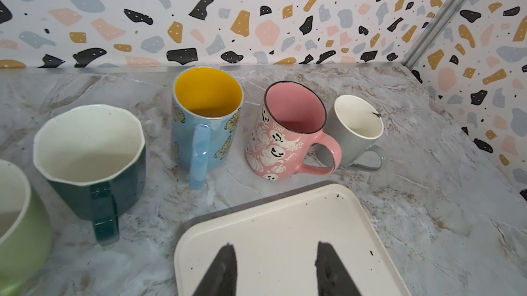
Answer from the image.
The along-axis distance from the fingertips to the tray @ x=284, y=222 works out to 19.7 centimeters.
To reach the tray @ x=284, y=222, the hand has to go right.
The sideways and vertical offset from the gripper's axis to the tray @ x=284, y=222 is 1.3 centimeters right and 20.0 centimeters down.
